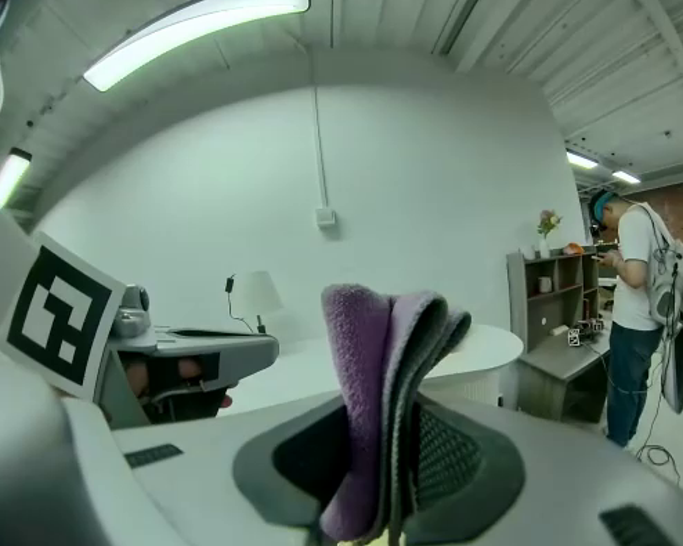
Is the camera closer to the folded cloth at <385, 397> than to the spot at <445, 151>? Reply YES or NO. YES
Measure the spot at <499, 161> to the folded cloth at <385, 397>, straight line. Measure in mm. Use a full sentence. The Euclidean distance from the spot at <499, 161> to the folded cloth at <385, 397> measures 1548 mm.
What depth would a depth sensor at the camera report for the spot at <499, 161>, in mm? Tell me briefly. The scene depth at the spot at <499, 161> is 1008 mm.
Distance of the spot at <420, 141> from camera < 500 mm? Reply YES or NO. NO
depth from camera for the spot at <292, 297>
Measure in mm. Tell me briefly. The depth of the spot at <292, 297> is 1048 mm.
